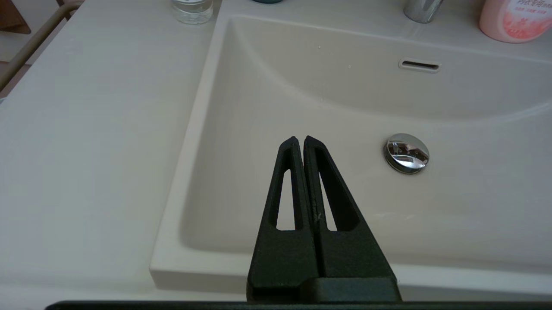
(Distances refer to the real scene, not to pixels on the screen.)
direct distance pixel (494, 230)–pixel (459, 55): 261 millimeters
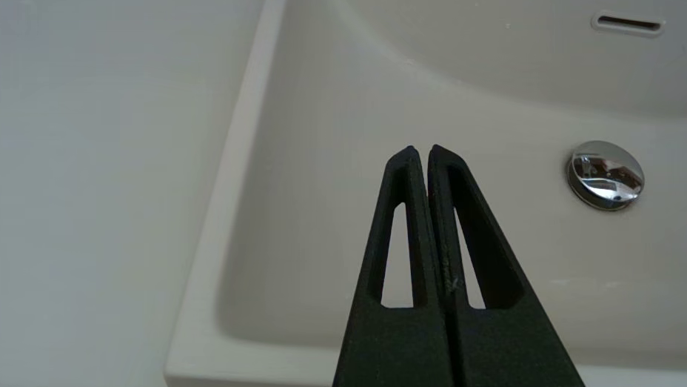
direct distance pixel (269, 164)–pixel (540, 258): 236 millimeters
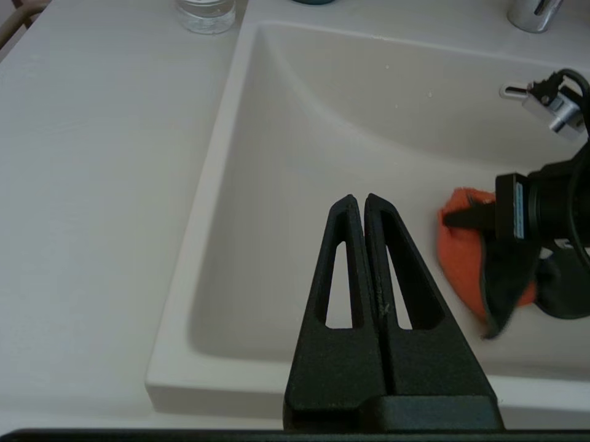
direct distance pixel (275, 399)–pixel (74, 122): 331 millimeters
